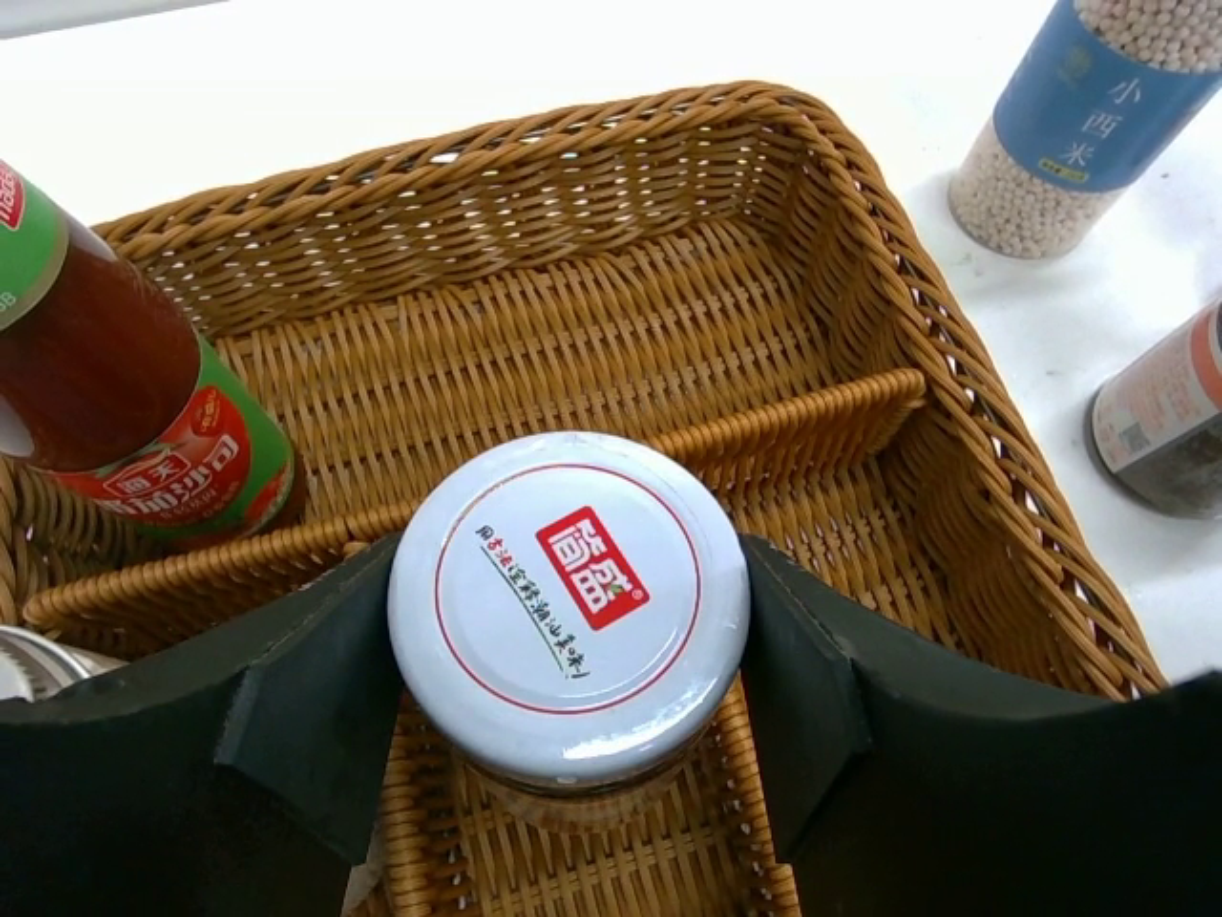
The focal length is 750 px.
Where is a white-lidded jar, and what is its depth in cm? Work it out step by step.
Pixel: (568, 608)
Endpoints: (412, 689), (733, 528)
Size in pixels = sqrt((733 - 412)**2 + (689 - 528)**2) = 359 px
Physical size ~ 5.7 cm
Depth = focal length * physical size / size in pixels = 750 * 5.7 / 359 = 11.9 cm
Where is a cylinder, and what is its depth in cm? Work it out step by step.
Pixel: (1079, 115)
Endpoints: (1014, 71), (1158, 157)
Size in pixels = sqrt((1158 - 1014)**2 + (157 - 71)**2) = 168 px
Physical size ~ 5.7 cm
Depth = focal length * physical size / size in pixels = 750 * 5.7 / 168 = 25.4 cm
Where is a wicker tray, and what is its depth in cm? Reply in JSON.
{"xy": [575, 251], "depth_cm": 29.0}
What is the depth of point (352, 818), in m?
0.111
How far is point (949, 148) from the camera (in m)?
0.329
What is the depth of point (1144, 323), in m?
0.293
